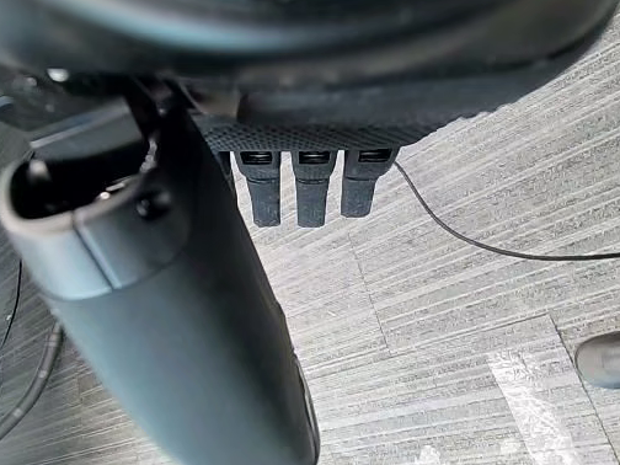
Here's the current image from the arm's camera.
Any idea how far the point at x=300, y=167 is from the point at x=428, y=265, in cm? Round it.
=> Around 55 cm, point to point.
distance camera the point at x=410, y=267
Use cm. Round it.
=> That's 66 cm.
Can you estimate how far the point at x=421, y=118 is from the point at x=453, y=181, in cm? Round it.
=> Roughly 62 cm in a straight line.
